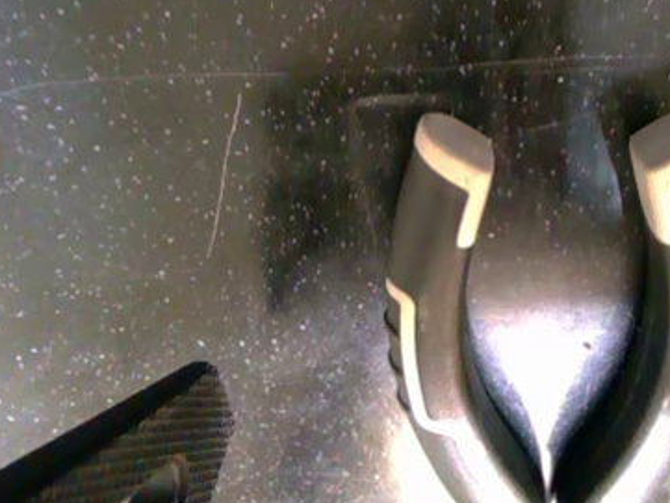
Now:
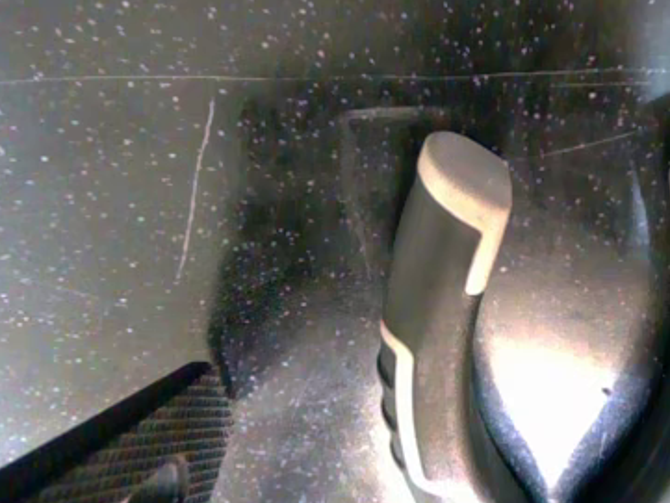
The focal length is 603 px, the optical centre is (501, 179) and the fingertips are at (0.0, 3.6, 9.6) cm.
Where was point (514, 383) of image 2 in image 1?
[506, 340]
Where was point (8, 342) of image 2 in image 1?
[61, 313]
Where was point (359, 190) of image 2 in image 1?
[365, 168]
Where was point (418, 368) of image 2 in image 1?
[419, 315]
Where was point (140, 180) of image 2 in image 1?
[177, 165]
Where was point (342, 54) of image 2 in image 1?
[348, 51]
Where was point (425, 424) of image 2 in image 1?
[427, 366]
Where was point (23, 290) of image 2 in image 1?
[75, 266]
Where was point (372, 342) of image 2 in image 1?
[378, 305]
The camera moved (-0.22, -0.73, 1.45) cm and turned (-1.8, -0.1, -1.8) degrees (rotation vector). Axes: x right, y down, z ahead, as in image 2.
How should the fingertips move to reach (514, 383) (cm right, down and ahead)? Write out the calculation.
Same point in image 1: (506, 340)
Lens distortion: small
Without the rotation = (506, 340) rotated by (1.8, 0.1, 1.8) degrees = (502, 320)
Parallax in y = 320 - 383 = -63 px
Pixels from centre = 320 - 179 = 141 px
Depth = (focal length * move down - pixels from centre * move ahead) / parallax = (603 * (-0.73) - 141 * 1.45) / (-63) = (-440.19 - 204.45) / (-63) = -644.64 / (-63) = 10.2 cm
Right of the camera = (x - centre x) * depth / focal length = (514 - 501) * 10.2 / 603 = 0.2 cm
Down from the camera = (y - centre y) * depth / focal length = (383 - 179) * 10.2 / 603 = 3.5 cm
From the fingertips = (right, down, depth) - fingertips = (0.2, 3.5, 10.2) - (0.0, 3.6, 9.6) = (0.2, -0.1, 0.6) cm
Between the fingers? maybe
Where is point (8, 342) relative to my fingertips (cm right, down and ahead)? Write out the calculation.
Same point in image 1: (61, 313)
Lens distortion: small
Without the rotation = (61, 313) rotated by (1.8, 0.1, 1.8) degrees = (62, 279)
Parallax in y = 279 - 342 = -63 px
Pixels from centre = 279 - 179 = 100 px
Depth = (focal length * move down - pixels from centre * move ahead) / parallax = (603 * (-0.73) - 100 * 1.45) / (-63) = (-440.19 - 145) / (-63) = -585.19 / (-63) = 9.3 cm
Right of the camera = (x - centre x) * depth / focal length = (8 - 501) * 9.3 / 603 = -7.6 cm
Down from the camera = (y - centre y) * depth / focal length = (342 - 179) * 9.3 / 603 = 2.5 cm
From the fingertips = (right, down, depth) - fingertips = (-7.6, 2.5, 9.3) - (0.0, 3.6, 9.6) = (-7.6, -1.1, -0.3) cm
Between the fingers? no
